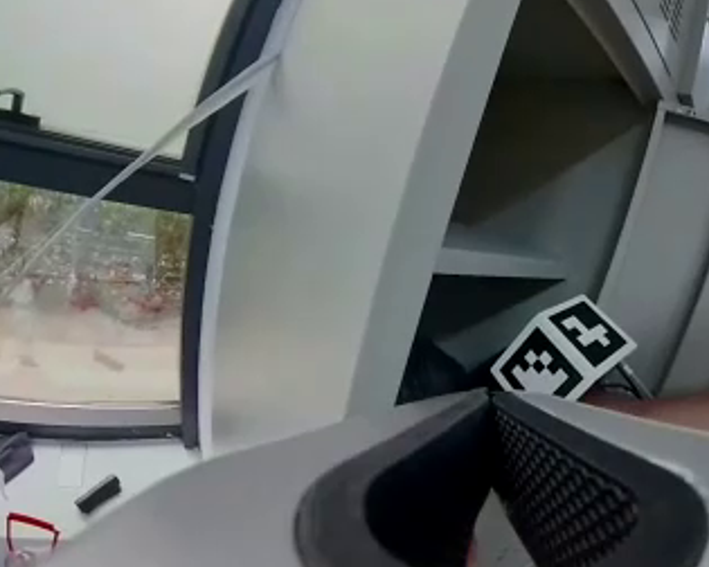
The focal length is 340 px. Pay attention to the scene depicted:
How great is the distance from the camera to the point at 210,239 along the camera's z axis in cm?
76.7

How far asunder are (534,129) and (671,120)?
7.18 inches

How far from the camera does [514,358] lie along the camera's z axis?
235mm

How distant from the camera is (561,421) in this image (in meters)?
0.08

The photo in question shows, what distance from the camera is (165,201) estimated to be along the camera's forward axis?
700 mm

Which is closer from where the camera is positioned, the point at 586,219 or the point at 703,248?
the point at 703,248

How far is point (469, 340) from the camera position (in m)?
0.47

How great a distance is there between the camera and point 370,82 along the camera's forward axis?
0.18 metres

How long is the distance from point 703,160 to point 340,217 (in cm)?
34.7

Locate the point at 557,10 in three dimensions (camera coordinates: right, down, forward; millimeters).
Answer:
(144, -218, 181)

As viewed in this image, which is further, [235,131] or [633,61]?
[235,131]

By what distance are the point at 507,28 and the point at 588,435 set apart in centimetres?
17.3

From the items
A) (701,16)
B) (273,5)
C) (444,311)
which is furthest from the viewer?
(273,5)

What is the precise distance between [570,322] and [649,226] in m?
0.17

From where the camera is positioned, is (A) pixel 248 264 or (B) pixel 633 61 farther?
(A) pixel 248 264

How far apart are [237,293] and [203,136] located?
1.456ft

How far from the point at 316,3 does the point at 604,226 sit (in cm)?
42.2

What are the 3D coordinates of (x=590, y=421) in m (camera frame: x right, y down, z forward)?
(0.059, 0.040, 0.074)

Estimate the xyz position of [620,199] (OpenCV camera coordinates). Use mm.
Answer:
(277, -86, 278)

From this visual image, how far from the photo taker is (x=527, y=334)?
22.6 centimetres

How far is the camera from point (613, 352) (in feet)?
0.63

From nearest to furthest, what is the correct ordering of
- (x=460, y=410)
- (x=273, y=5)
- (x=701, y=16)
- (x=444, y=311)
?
(x=460, y=410), (x=701, y=16), (x=444, y=311), (x=273, y=5)

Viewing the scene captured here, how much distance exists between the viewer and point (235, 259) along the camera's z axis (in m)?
0.46
